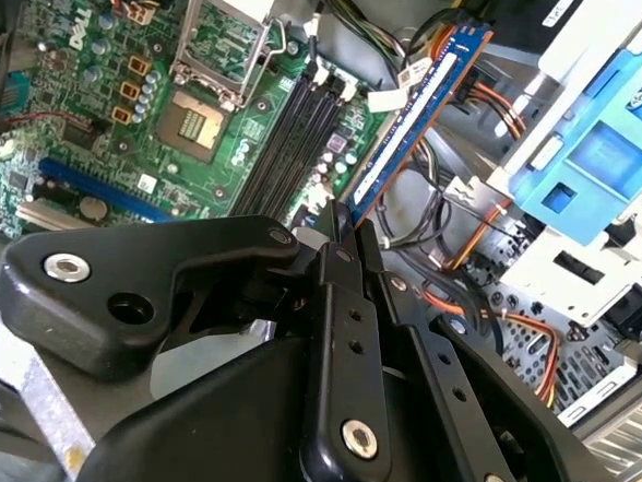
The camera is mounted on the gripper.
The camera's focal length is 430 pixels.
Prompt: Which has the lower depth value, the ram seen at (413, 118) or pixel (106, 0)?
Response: the ram seen at (413, 118)

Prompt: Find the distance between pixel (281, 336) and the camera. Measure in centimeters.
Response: about 10.7 centimeters

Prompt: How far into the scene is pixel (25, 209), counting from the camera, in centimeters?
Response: about 32.3 centimeters

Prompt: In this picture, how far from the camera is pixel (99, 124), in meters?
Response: about 0.305 meters

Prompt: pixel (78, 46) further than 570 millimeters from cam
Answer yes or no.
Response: no

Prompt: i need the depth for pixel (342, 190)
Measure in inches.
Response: about 13.3 inches

